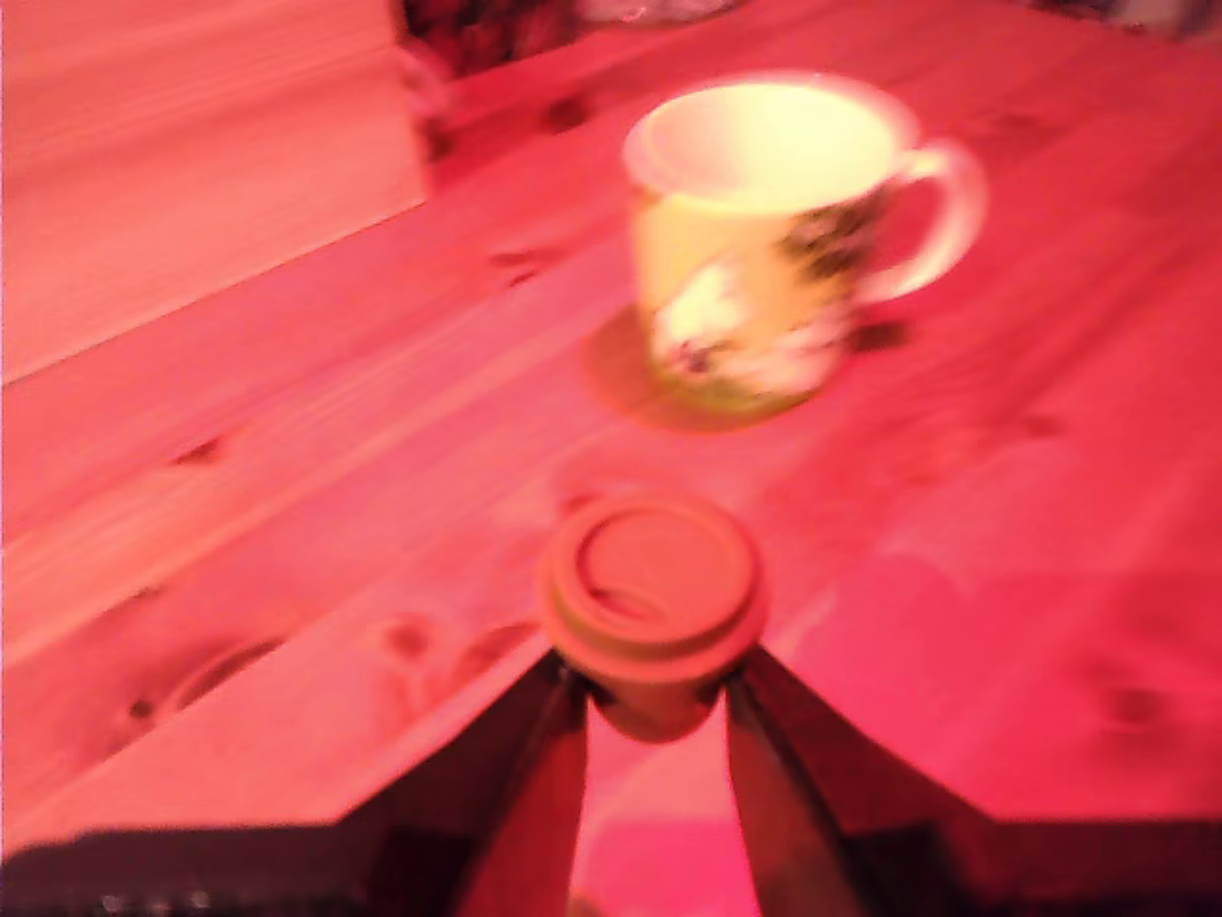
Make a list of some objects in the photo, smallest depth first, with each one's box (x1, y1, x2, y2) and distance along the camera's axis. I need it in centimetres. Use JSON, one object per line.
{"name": "yellow ceramic mug", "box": [624, 75, 987, 409], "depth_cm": 31.1}
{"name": "wooden box", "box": [4, 0, 424, 382], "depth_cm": 31.4}

